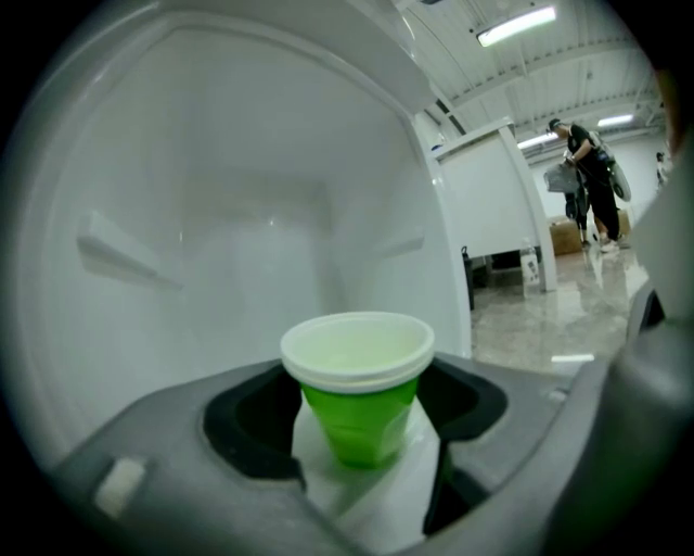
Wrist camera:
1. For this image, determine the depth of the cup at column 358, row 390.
62 millimeters
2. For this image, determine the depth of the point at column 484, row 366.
68 millimeters
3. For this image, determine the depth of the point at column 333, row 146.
180 millimeters
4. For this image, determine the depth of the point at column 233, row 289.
157 millimeters
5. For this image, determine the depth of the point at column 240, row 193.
167 millimeters
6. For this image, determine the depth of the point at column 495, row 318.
392 millimeters
